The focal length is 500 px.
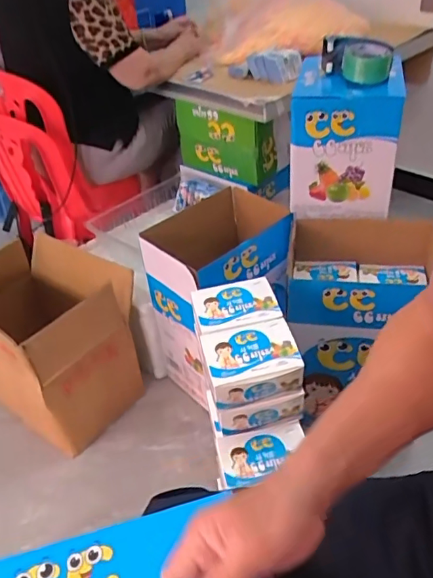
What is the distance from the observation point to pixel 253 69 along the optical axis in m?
1.332

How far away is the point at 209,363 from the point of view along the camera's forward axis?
2.517ft

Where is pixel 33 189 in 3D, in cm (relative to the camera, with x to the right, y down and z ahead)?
(-50.2, -27.1, 138.7)

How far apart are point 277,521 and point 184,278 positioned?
0.680 metres

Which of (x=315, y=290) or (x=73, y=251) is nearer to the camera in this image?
(x=315, y=290)

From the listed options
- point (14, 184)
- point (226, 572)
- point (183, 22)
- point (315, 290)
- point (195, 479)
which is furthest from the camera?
point (183, 22)

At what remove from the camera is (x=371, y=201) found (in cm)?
106.6

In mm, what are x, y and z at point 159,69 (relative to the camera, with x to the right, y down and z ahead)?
(-164, -625, 1437)

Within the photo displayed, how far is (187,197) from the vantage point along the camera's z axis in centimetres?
148.5

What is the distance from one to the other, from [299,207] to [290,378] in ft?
1.569

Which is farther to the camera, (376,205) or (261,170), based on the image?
(261,170)

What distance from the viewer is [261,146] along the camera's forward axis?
136.4 cm

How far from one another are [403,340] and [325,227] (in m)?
0.711

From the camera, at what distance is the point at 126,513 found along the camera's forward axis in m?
1.157

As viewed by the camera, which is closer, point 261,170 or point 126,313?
point 126,313

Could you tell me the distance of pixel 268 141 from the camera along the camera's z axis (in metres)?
1.366

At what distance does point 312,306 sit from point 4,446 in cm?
84.5

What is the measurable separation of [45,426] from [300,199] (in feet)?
2.521

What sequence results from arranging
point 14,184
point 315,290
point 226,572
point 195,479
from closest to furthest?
1. point 226,572
2. point 315,290
3. point 195,479
4. point 14,184

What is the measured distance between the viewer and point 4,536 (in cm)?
109.4

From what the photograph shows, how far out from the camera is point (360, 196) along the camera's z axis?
3.576ft

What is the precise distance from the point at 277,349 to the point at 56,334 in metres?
0.505

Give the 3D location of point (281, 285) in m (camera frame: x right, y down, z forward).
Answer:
(0.152, -0.009, 1.174)
